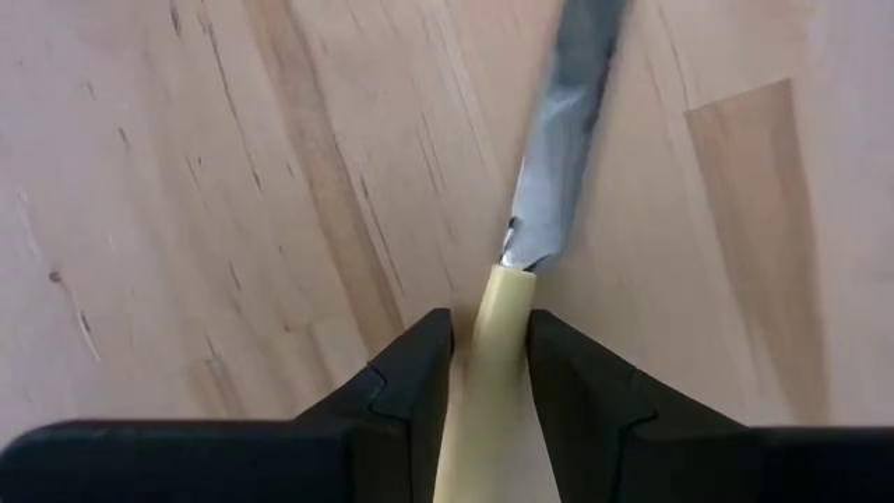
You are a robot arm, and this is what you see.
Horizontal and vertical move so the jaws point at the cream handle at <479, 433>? 0.4 cm left, 1.5 cm down
